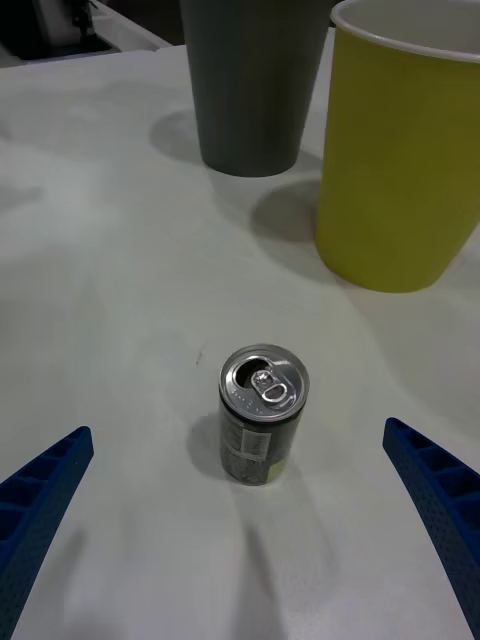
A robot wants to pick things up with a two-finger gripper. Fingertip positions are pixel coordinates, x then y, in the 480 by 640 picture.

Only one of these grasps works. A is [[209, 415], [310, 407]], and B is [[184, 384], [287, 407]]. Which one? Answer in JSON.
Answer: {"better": "A", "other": "finger_hits_object"}

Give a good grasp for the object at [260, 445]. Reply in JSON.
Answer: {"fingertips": [[202, 394], [318, 417]]}

